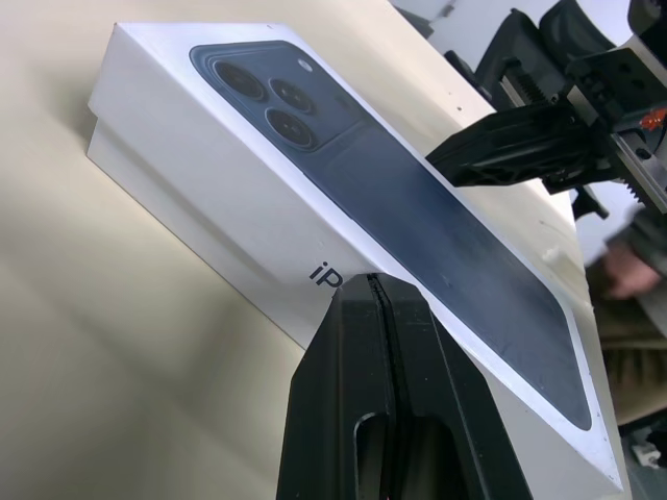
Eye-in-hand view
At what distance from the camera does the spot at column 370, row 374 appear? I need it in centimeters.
Relative to the camera, the spot at column 370, row 374 sits at a depth of 6.1 cm.
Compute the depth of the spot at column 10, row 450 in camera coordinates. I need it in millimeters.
The spot at column 10, row 450 has a depth from the camera of 80 mm.
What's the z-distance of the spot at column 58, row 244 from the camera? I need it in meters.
Looking through the camera, the spot at column 58, row 244 is about 0.106 m away.
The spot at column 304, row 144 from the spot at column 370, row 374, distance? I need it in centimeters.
The distance separating the spot at column 304, row 144 and the spot at column 370, row 374 is roughly 7.6 cm.
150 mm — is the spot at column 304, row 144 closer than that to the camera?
yes
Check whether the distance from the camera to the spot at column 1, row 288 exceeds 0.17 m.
no
